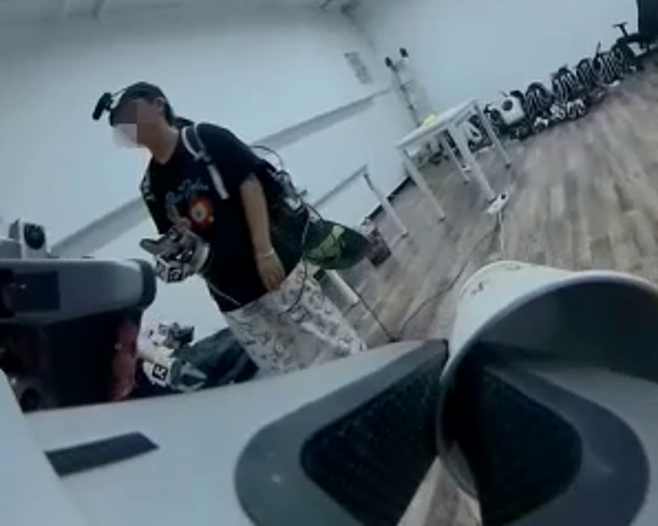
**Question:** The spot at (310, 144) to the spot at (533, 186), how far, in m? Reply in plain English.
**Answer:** Taking depth into account, the spot at (310, 144) and the spot at (533, 186) are 2.658m apart.

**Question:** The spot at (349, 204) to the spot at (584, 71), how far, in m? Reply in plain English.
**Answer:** Taking depth into account, the spot at (349, 204) and the spot at (584, 71) are 3.641m apart.

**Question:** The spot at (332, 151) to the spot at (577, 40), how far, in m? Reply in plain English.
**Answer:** Taking depth into account, the spot at (332, 151) and the spot at (577, 40) are 3.761m apart.

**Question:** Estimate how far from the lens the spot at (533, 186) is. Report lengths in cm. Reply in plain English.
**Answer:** From where the picture was taken, the spot at (533, 186) is about 205.6cm away.

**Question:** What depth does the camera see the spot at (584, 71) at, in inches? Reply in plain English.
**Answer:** Measured from the camera, the spot at (584, 71) is 118.6in away.

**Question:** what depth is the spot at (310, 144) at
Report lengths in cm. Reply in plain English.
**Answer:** The spot at (310, 144) lies at roughly 390.0cm from the camera.

